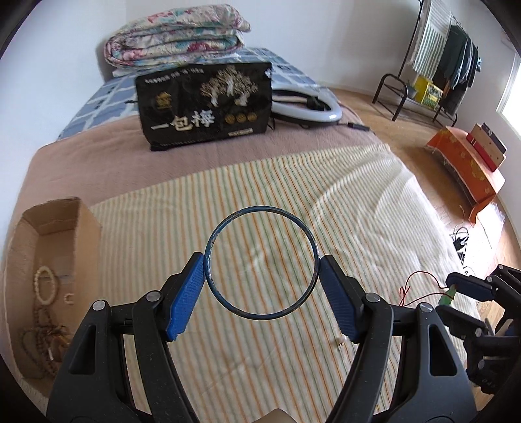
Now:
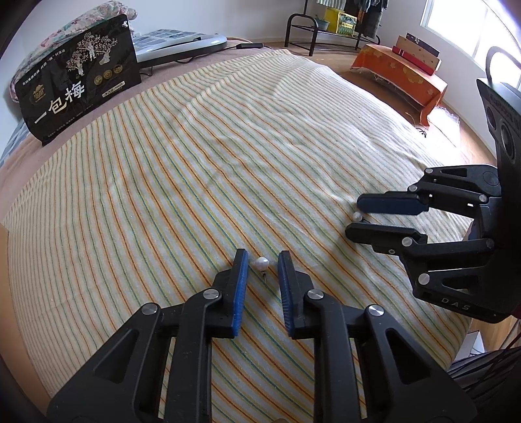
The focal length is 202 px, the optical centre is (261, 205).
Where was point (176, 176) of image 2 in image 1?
[306, 272]
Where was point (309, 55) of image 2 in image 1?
[392, 120]
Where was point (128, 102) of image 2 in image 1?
[261, 164]
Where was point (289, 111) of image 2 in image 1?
[381, 233]
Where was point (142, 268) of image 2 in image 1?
[275, 327]
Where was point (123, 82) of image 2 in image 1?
[251, 129]
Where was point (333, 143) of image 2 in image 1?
[399, 270]
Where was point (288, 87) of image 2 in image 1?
[385, 204]
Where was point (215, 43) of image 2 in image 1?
[333, 119]
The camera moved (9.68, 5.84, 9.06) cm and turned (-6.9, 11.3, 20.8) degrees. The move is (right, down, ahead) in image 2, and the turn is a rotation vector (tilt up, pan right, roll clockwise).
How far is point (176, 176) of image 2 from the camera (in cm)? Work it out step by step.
Match in image 1: (306, 272)
Lens distortion: too large to triangulate
Estimated depth ≈ 15.0 cm
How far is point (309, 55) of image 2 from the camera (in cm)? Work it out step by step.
Match in image 1: (392, 120)
Lens distortion: too large to triangulate
Estimated depth ≈ 135.0 cm
